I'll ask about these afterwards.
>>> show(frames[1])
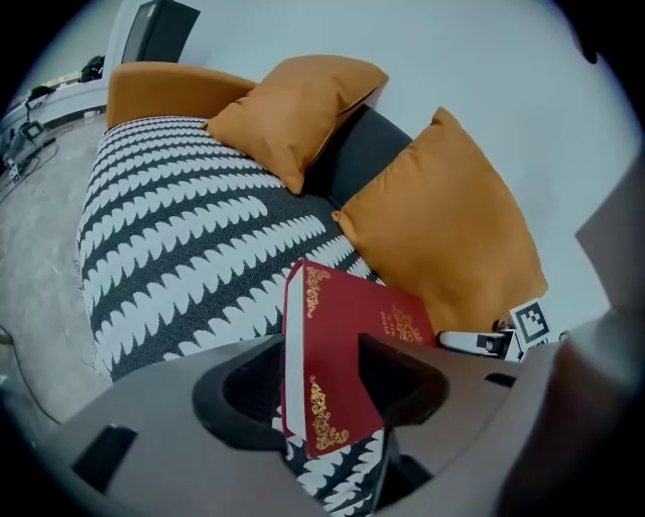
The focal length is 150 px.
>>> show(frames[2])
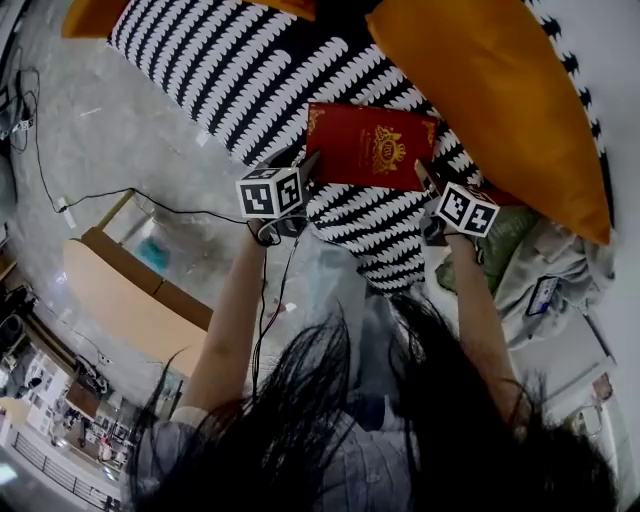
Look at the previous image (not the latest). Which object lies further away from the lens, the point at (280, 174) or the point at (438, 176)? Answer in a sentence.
The point at (280, 174) lies farther out.

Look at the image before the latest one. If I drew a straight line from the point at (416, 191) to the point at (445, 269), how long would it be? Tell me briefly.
Approximately 17.3 cm.

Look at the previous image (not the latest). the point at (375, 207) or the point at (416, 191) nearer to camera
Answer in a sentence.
The point at (416, 191) is nearer the lens.

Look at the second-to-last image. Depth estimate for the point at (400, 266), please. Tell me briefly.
Around 31.3 cm.

